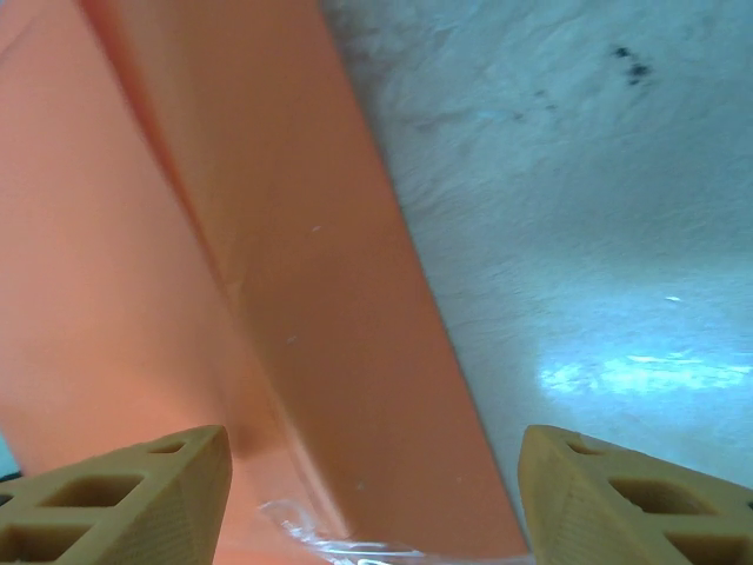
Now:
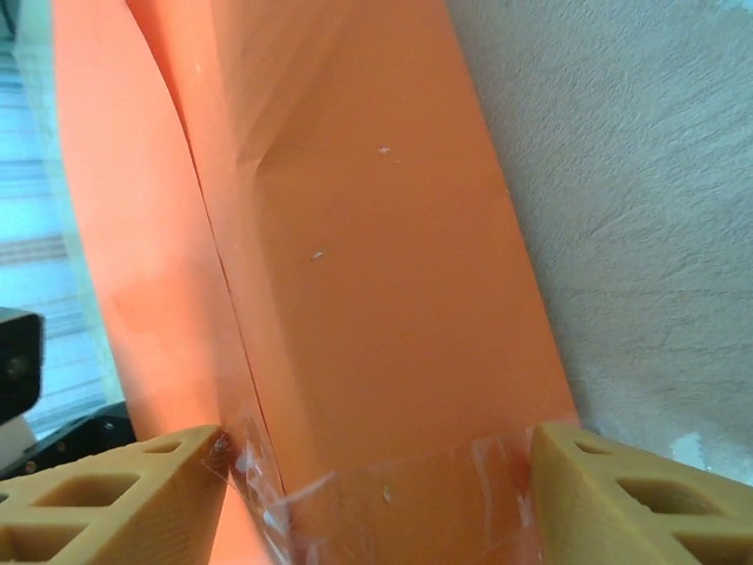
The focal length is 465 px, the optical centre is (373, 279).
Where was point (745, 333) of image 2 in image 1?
[455, 318]
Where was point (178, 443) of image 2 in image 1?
on the gripper
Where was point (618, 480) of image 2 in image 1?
on the gripper
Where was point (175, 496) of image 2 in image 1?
on the gripper
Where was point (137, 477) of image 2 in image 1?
on the gripper
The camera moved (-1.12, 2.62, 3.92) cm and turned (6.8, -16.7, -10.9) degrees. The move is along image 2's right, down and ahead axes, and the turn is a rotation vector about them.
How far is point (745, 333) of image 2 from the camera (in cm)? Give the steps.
Same point in image 1: (455, 318)
Lens distortion: small
With the camera's turn undone = (455, 318) rotated by (-6.8, 16.7, 10.9) degrees = (593, 412)
Disparity in x = 593 - 745 = -152 px
Pixels from centre = 593 - 373 = 220 px
Depth = (focal length · move right - pixels from centre · move ahead) / disparity = (465 · (-1.12) - 220 · 3.92) / (-152) = (-520.8 - 862.4) / (-152) = -1383.2 / (-152) = 9.1 cm
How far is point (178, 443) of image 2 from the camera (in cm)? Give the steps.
Same point in image 1: it moves with the camera, so can't triangulate
Depth by eye ≈ 8.3 cm
